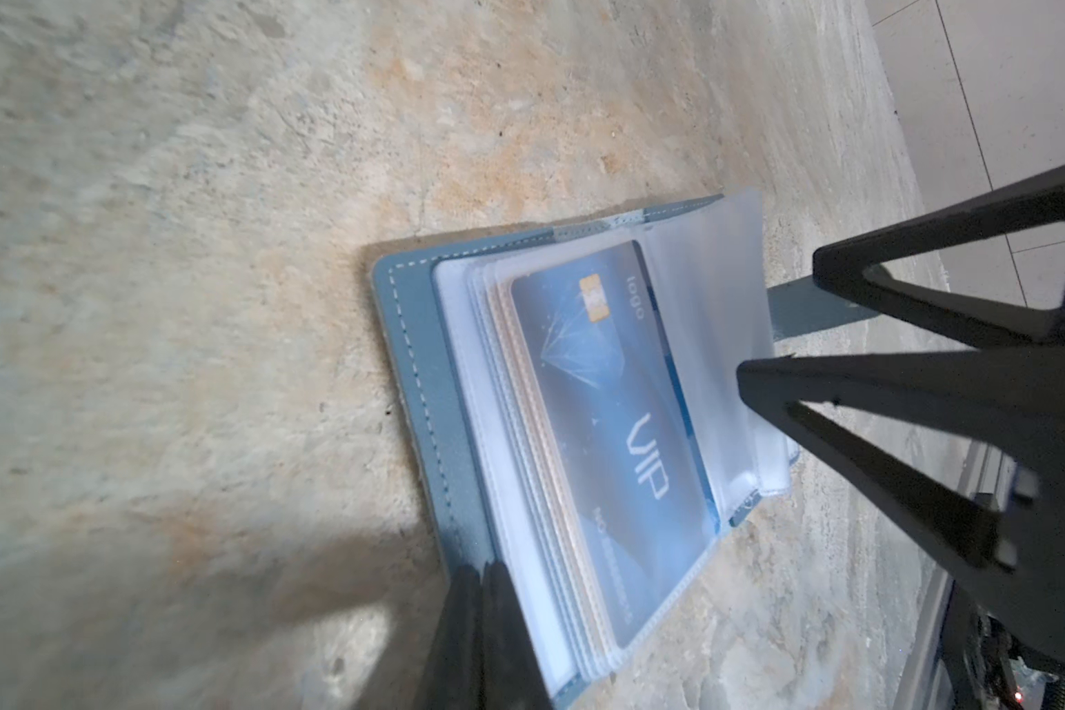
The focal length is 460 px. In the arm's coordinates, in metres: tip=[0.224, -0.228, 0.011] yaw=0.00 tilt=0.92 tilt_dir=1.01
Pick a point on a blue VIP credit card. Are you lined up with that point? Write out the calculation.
Blue VIP credit card: at (615, 398)
Spot straight below the gripper: (453, 582)
Offset right in the picture: about 0.039 m
Offset up in the picture: about 0.038 m
Picture right, in the arm's axes = (cos(yaw), sin(yaw)) = (cos(0.00), sin(0.00)) = (1.000, 0.000)
Picture up, in the arm's axes = (-sin(yaw), cos(yaw)) = (0.000, 1.000)
Move = offset right * picture right + offset up * picture up = 0.039 * (1.000, 0.000) + 0.038 * (0.000, 1.000) = (0.039, 0.038) m
New position = tip + move = (0.224, -0.228) + (0.039, 0.038) = (0.263, -0.190) m
Length of the move = sqrt(0.039^2 + 0.038^2) = 0.054 m
Lined up (within 0.02 m)? 0.054 >= 0.02, so no
